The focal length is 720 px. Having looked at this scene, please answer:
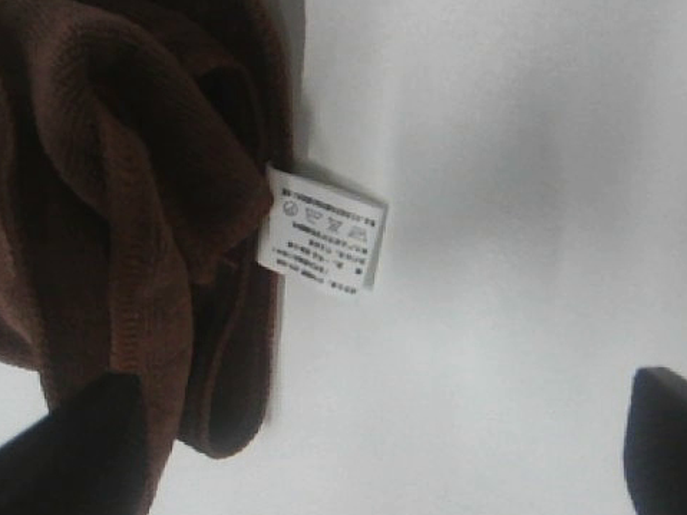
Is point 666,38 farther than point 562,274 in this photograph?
No

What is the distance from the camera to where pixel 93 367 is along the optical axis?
161mm

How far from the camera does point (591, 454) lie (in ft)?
0.526

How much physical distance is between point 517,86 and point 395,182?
35 mm

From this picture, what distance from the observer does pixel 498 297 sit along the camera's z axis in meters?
0.156

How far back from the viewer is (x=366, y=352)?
18.1 centimetres

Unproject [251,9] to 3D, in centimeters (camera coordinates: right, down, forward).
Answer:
(-2.0, -5.3, 15.4)

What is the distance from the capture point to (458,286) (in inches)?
6.30

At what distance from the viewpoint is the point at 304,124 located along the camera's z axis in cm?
16.3

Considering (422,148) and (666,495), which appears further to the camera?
(422,148)

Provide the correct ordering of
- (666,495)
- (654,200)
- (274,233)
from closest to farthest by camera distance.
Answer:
(666,495)
(654,200)
(274,233)

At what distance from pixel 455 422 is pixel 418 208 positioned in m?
0.055

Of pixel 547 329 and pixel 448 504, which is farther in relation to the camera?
pixel 448 504

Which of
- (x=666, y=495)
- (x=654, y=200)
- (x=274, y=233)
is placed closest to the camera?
(x=666, y=495)

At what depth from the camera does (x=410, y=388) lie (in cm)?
17.8

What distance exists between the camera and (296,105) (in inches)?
6.38

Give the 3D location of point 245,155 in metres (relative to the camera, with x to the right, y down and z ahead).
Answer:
(-0.022, -0.023, 0.164)

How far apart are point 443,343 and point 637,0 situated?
84mm

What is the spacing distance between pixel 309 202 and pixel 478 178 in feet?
0.134

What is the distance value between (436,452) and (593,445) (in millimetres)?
40

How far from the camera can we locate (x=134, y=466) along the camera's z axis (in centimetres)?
11.7

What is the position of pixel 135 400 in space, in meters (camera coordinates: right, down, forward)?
(-0.033, 0.023, 0.117)
